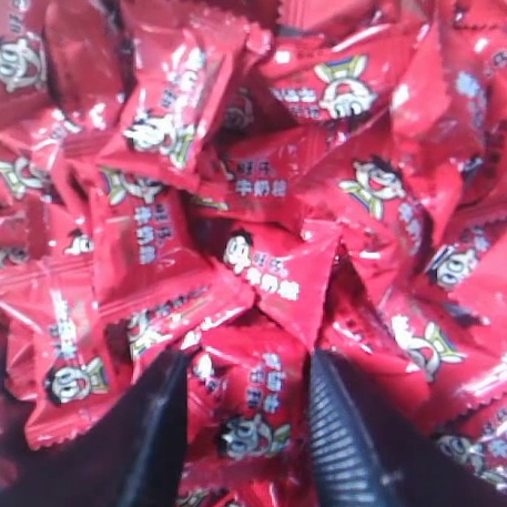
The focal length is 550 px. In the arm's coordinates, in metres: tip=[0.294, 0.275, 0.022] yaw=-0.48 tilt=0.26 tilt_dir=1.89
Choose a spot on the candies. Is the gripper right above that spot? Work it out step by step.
Candies: pixel (252, 426)
Spot straight below the gripper: (250, 388)
Offset right in the image ≈ 0.001 m
Offset up in the image ≈ -0.008 m
Image right, in the arm's axes = (cos(yaw), sin(yaw)) = (cos(-0.48), sin(-0.48)) = (0.887, -0.462)
Image up, in the arm's axes = (-sin(yaw), cos(yaw)) = (0.462, 0.887)
Move = offset right × image right + offset up × image up = 0.001 × (0.887, -0.462) + (-0.008) × (0.462, 0.887) = (-0.003, -0.008) m
Goal = tip + move = (0.294, 0.275) + (-0.003, -0.008) = (0.291, 0.267) m
Distance to move = √((-0.003)² + (-0.008)²) = 0.009 m
Lined up (within 0.02 m)? 0.009 < 0.02, so yes
